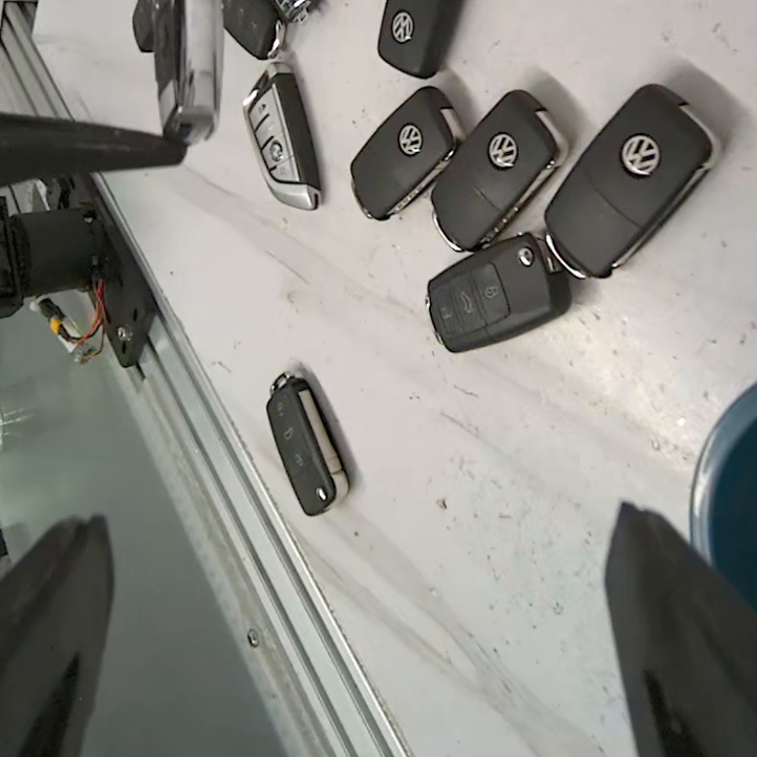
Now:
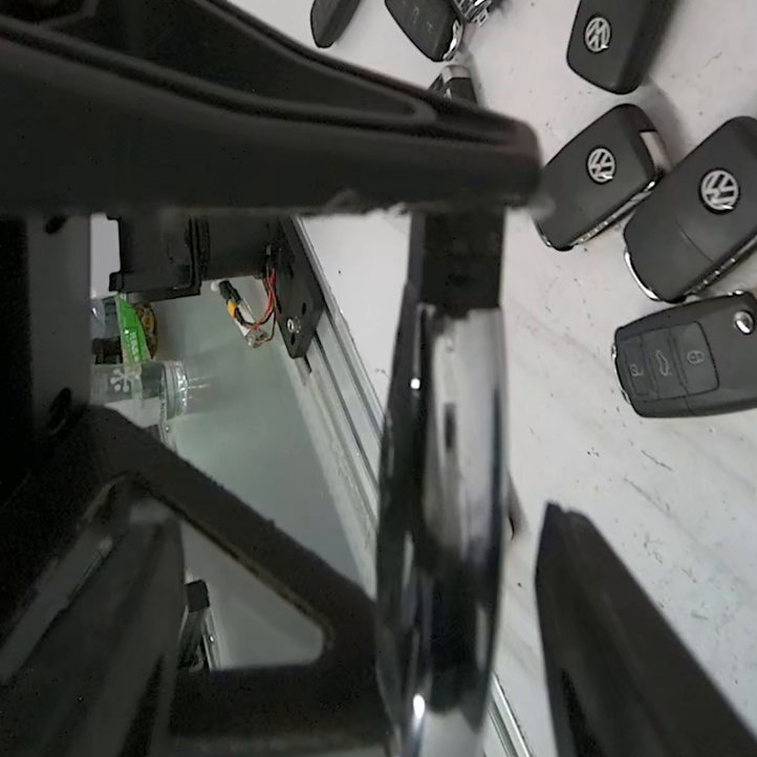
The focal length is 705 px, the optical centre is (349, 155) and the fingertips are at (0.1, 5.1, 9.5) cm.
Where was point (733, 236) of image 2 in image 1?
[514, 187]
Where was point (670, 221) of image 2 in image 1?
[467, 182]
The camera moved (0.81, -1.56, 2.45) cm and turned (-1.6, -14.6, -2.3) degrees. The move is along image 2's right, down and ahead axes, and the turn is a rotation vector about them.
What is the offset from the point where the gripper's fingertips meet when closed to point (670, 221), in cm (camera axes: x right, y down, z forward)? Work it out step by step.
Same point in image 1: (467, 182)
Lens distortion: small
Corrected for the turn = (467, 182) rotated by (1.6, 14.6, 2.3) degrees = (663, 172)
Disparity in y = 172 - 221 = -49 px
Pixels from centre = 172 - 155 = 17 px
Depth = (focal length · move down - pixels from centre · move ahead) / disparity = (705 · (-1.56) - 17 · 2.45) / (-49) = (-1099.8 - 41.65) / (-49) = -1141.45 / (-49) = 23.3 cm
Right of the camera ≈ 10.6 cm
Down from the camera ≈ 2.0 cm
Offset = (right, down, depth) - fingertips = (10.6, 2.0, 23.3) - (0.1, 5.1, 9.5) = (10.5, -3.1, 13.8) cm
Would closing now pinch that exact spot? no
